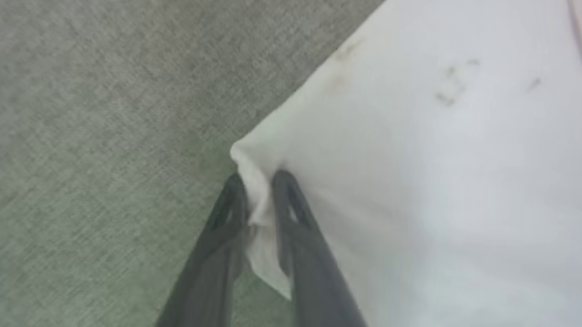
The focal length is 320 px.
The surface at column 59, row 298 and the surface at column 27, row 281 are 1.0 cm apart.
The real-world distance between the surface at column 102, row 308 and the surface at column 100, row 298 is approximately 0.3 cm.
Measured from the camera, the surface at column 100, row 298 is 9.1 cm away.
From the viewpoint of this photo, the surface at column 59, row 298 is 8.9 cm away.
